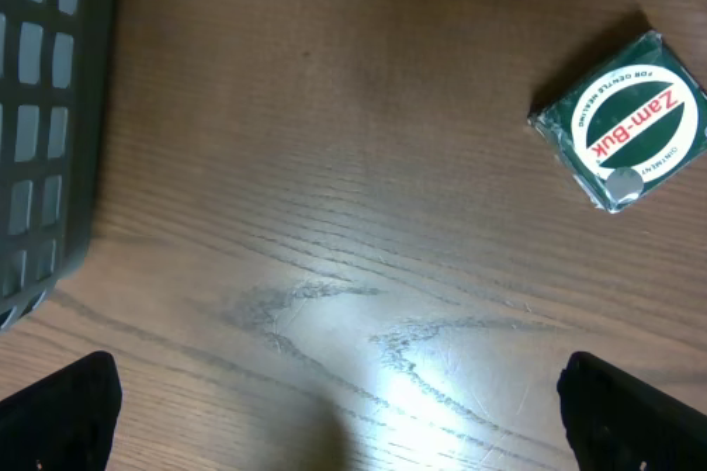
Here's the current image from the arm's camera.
What move in the gripper's own frame would carry the fingertips to the small green Zam-Buk box at (636, 121)? [metres] Digits only. Use signs: + is right and down and forward. -> (0.143, -0.019, 0.142)
